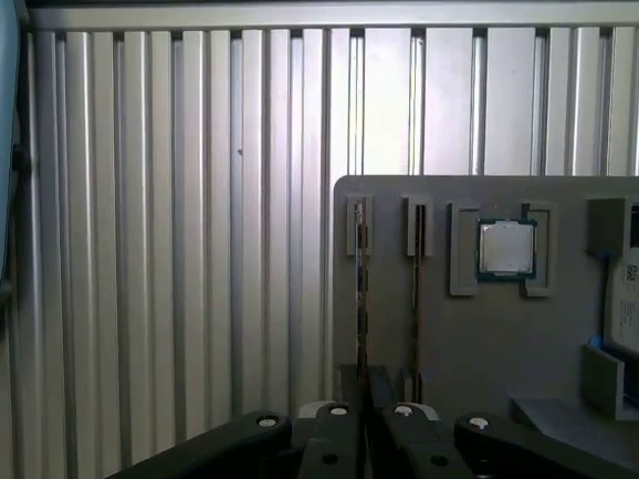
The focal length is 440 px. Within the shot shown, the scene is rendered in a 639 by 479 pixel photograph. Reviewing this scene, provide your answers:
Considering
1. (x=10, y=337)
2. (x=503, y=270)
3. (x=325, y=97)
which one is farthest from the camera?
(x=10, y=337)

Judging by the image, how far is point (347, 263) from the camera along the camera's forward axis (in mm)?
283

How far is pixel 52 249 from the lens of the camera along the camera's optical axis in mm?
302

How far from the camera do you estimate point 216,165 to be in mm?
291

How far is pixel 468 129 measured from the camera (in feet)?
0.913

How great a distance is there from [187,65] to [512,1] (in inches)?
8.41

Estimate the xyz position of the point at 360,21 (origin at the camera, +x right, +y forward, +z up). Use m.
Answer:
(0.027, 0.281, 0.140)

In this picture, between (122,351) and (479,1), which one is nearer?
(479,1)

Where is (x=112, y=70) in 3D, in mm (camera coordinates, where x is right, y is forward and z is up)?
(-138, 293, 113)

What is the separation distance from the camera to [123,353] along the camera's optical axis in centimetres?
30.4

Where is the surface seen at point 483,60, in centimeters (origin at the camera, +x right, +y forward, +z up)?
(10.6, 27.8, 11.5)

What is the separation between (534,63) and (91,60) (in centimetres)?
29.1

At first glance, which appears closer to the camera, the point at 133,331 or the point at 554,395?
the point at 554,395

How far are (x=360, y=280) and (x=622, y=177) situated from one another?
17.8 centimetres

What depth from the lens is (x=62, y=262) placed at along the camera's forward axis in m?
0.303

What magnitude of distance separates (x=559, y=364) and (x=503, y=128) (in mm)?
156

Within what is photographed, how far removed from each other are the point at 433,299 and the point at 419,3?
0.190 meters

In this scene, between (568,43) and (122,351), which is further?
(122,351)

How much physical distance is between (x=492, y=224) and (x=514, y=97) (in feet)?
0.277

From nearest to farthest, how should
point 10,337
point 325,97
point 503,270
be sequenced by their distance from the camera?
point 503,270, point 325,97, point 10,337

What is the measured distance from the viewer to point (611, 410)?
0.793 ft

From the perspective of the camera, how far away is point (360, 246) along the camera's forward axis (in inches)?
10.78

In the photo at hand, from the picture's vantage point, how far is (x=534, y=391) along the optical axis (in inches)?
10.92
